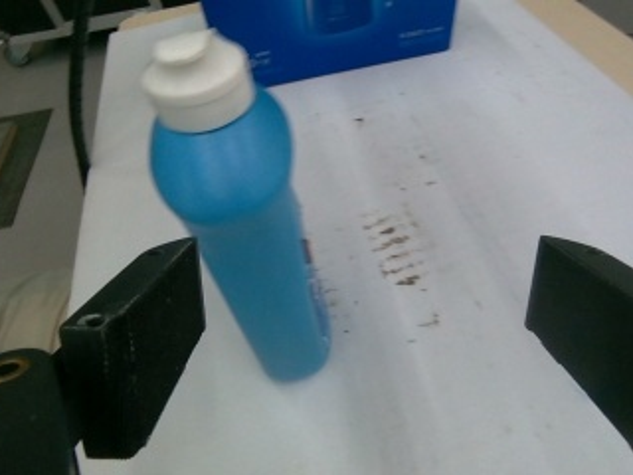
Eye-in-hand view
- the bottle @ (220, 129) - width: 0.038 m.
- the box-the bottle @ (220, 129) closer to camera: The bottle.
- estimated width of the white cap: 0.030 m.
